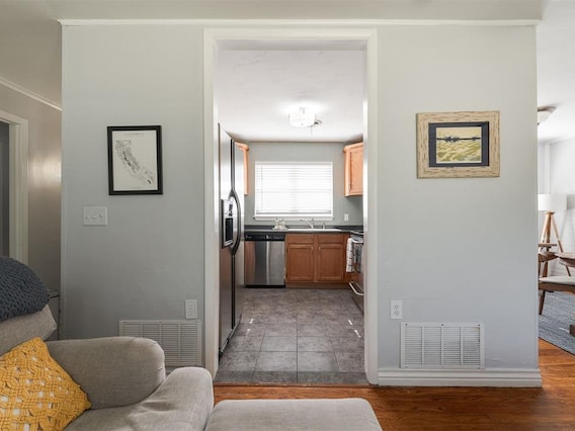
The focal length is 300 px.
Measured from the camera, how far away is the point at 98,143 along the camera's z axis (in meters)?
2.14

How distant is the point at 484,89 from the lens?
2087 millimetres

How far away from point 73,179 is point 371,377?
2.48 m

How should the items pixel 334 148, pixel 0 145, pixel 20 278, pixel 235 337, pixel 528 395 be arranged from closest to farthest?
pixel 20 278, pixel 528 395, pixel 235 337, pixel 0 145, pixel 334 148

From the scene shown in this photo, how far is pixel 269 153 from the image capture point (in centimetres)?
545

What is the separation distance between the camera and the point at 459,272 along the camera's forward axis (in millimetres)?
2090

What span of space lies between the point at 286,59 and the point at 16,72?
2.49 meters

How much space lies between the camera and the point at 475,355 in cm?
207

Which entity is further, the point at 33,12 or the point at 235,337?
the point at 235,337

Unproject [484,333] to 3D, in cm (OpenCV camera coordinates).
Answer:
(135, 81, 207)

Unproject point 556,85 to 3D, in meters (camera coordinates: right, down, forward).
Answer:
(2.68, -1.30, 3.00)

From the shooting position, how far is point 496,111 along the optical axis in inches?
81.7

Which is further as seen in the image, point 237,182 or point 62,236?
point 237,182

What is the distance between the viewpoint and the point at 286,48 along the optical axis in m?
2.22

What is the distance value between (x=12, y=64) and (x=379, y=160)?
3.22 m

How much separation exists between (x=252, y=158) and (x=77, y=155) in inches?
137

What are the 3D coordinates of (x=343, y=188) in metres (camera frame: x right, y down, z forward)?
(1.02, -0.49, 5.49)

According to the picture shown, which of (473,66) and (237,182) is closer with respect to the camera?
(473,66)

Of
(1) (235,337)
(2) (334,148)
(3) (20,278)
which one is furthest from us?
(2) (334,148)

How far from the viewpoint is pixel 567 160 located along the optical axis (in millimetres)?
4830

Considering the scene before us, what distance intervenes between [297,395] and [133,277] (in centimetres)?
136

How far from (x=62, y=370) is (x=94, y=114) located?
1688mm

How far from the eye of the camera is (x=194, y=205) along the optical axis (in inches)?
83.6
